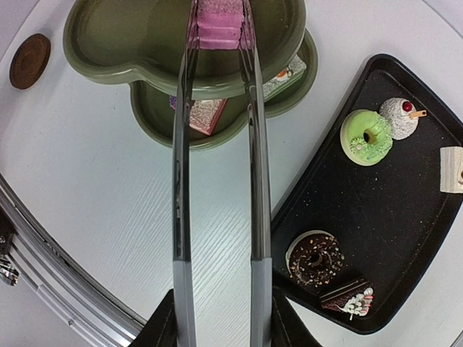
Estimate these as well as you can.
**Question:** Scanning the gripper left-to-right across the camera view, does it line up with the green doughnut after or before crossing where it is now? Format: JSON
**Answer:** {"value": "after"}

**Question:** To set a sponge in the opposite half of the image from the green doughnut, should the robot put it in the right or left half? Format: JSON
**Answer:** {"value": "left"}

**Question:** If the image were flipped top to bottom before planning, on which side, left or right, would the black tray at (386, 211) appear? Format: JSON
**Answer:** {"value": "right"}

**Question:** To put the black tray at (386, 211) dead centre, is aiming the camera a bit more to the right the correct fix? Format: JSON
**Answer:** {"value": "yes"}

